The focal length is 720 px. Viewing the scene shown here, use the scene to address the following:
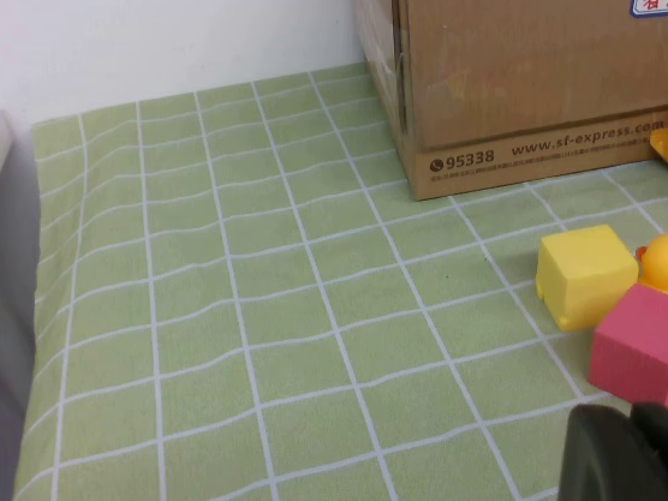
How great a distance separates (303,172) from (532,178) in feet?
0.540

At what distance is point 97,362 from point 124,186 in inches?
7.34

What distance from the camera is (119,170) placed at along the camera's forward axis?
57.4cm

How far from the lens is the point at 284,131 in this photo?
59.7cm

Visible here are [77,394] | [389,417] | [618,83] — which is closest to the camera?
[389,417]

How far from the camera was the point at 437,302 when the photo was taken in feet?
1.345

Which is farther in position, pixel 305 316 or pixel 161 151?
pixel 161 151

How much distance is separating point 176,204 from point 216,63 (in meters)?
0.190

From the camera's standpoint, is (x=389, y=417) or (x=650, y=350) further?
(x=389, y=417)

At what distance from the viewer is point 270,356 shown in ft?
1.282

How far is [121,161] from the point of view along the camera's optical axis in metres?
0.585

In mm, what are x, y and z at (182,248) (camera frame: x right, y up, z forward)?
(-101, 2, 481)

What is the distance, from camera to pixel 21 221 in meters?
0.700

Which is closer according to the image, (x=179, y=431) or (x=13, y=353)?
(x=179, y=431)

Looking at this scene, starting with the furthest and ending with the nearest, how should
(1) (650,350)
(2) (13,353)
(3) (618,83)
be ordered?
(2) (13,353), (3) (618,83), (1) (650,350)

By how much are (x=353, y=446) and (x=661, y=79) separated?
0.961 feet

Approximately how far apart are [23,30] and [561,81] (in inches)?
17.18

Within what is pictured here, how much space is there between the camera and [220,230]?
19.41 inches

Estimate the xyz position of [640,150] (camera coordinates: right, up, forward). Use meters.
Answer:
(0.203, 0.066, 0.486)

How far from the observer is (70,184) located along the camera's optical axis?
59.3 centimetres

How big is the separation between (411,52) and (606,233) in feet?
0.476

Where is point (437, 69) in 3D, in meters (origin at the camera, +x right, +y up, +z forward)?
(0.059, 0.104, 0.419)

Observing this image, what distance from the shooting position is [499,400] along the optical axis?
1.146ft
